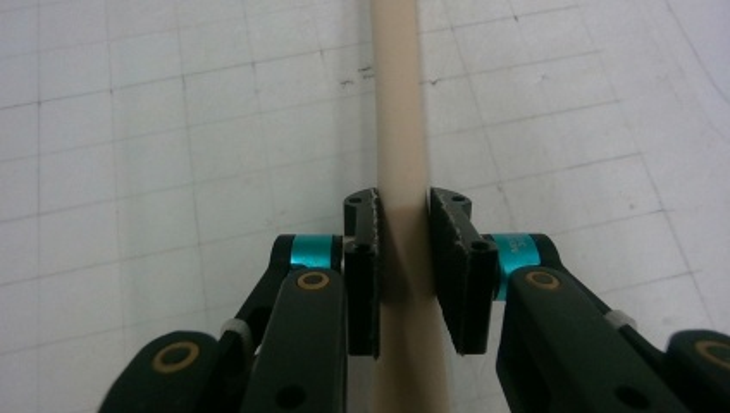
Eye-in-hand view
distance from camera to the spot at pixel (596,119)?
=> The z-distance from the camera to the spot at pixel (596,119) is 12.3 centimeters.
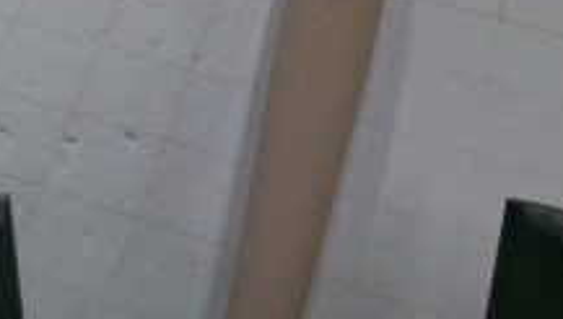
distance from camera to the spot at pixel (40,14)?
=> The z-distance from the camera to the spot at pixel (40,14) is 14.0 centimeters.
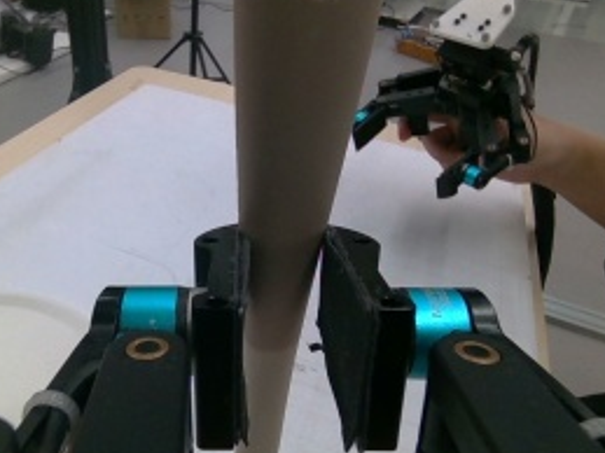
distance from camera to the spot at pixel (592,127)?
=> The z-distance from the camera to the spot at pixel (592,127) is 252.9 centimeters.
